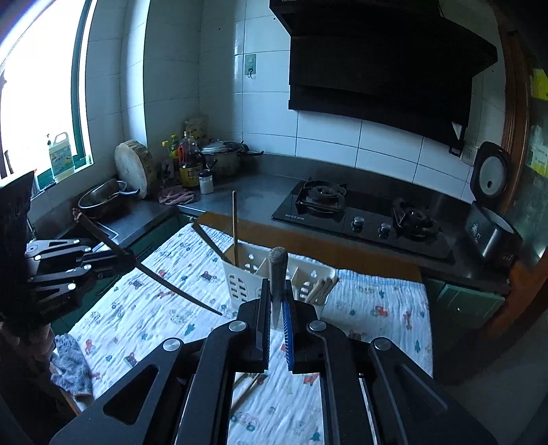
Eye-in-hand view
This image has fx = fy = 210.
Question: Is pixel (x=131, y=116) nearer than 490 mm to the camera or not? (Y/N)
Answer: N.

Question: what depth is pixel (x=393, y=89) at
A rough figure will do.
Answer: Roughly 25 in.

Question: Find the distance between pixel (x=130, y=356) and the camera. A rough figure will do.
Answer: Roughly 12 in.

